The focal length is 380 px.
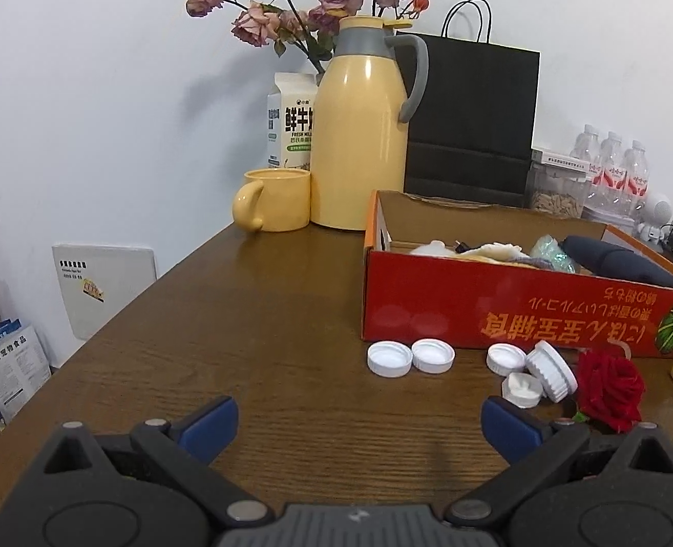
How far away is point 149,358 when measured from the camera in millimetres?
250

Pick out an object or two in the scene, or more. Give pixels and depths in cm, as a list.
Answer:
- red cardboard box (517, 311): 25.2 cm
- yellow mug (276, 207): 51.4 cm
- yellow thermos jug (360, 132): 48.9 cm
- black paper bag (470, 122): 59.2 cm
- milk carton (291, 122): 57.2 cm
- brown table (260, 332): 29.2 cm

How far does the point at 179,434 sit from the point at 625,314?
0.310 m

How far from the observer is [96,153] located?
2.733 feet

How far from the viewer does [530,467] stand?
0.219 ft

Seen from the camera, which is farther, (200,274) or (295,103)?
(295,103)

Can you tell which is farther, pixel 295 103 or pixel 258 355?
pixel 295 103

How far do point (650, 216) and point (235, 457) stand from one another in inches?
35.03

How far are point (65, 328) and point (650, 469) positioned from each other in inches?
56.85

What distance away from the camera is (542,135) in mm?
667

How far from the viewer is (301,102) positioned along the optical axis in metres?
0.564

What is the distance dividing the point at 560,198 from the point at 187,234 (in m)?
0.809

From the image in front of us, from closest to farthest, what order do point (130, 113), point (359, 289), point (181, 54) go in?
point (359, 289) → point (181, 54) → point (130, 113)

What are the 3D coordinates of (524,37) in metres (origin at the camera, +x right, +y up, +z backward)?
(0.364, 0.486, -0.596)

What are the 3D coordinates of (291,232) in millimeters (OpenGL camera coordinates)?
(-62, 57, -528)

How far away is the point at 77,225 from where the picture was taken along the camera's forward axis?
92.0 cm

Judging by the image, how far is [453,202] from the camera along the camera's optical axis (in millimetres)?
452

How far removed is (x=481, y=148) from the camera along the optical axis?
23.74 inches
